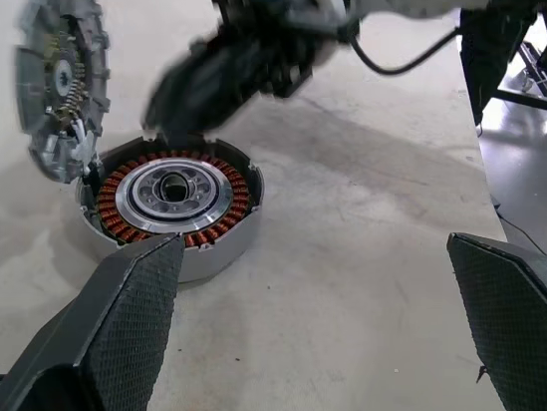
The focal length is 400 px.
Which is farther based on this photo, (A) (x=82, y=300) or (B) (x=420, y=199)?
(B) (x=420, y=199)

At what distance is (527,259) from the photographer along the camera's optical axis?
0.075 metres

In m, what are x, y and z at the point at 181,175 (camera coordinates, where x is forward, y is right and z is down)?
(0.209, -0.048, -0.016)

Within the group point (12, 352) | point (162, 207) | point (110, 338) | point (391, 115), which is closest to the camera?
point (110, 338)

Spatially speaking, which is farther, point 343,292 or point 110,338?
point 343,292

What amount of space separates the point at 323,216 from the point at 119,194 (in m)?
0.113

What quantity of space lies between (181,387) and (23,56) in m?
0.133

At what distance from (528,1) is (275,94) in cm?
16.4

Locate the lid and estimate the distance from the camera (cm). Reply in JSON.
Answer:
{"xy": [59, 75], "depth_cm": 15.7}

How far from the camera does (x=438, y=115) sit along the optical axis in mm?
349

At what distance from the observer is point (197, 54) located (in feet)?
0.647

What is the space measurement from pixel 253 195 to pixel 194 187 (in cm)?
3.1

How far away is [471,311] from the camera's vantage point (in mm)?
93

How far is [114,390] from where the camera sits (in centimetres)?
6.5

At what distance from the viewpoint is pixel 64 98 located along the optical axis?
0.162 m

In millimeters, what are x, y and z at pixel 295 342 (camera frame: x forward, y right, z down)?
(174, 10, 61)

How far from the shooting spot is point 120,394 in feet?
0.219

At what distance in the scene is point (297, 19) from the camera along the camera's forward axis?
0.184 m
